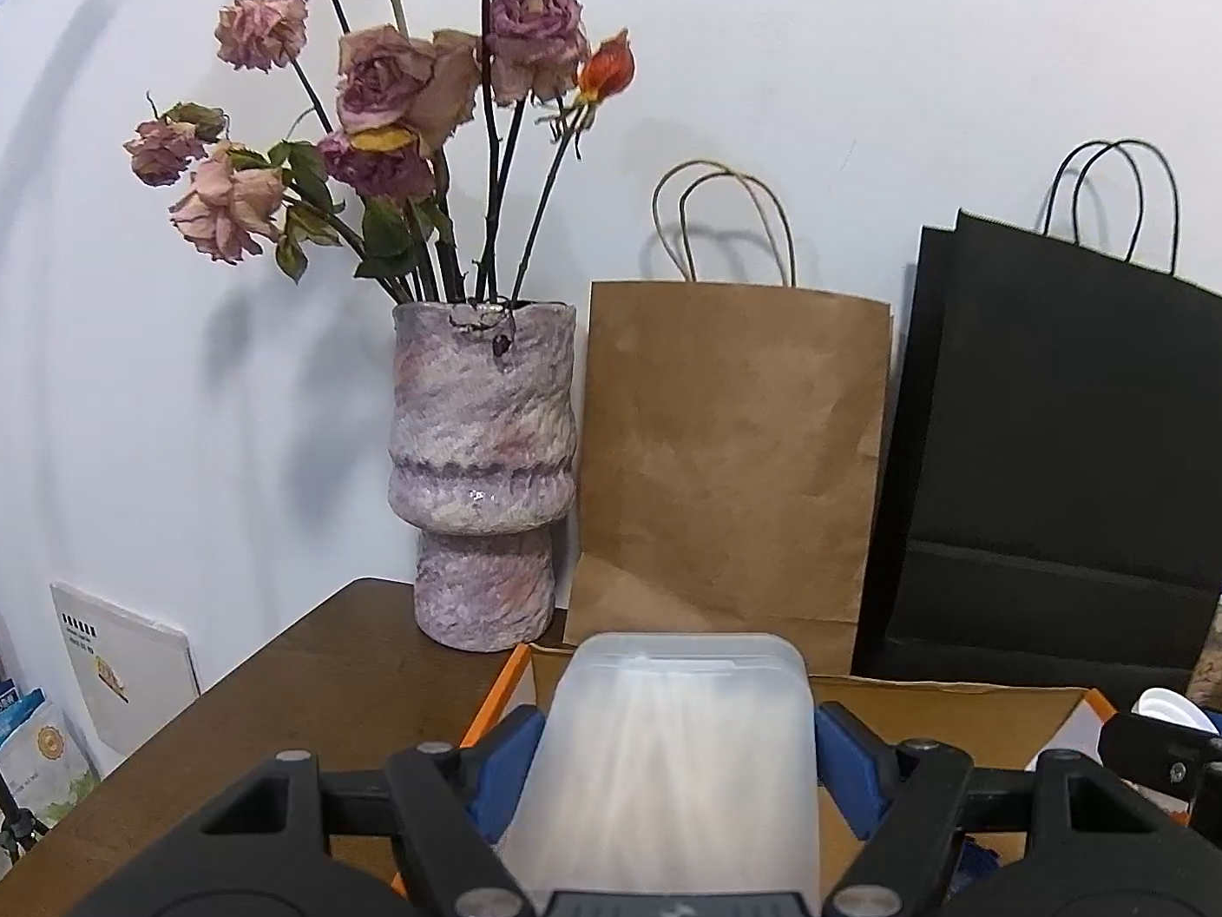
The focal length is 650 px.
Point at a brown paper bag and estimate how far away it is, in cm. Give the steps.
Pixel: (734, 405)
Endpoints: (585, 398), (880, 429)
Size in the image = sqrt((880 - 585)**2 + (429 - 398)**2) = 297 px
Real size ~ 20.2 cm
Distance from the camera = focal length * real size / size in the image = 650 * 20.2 / 297 = 44.2 cm
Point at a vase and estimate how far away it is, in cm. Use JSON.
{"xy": [483, 440], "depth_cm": 37.7}
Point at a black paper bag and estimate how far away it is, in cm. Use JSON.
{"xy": [1076, 425], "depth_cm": 33.2}
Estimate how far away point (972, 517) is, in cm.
36.0
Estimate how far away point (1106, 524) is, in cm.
34.5
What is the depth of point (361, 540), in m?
0.56
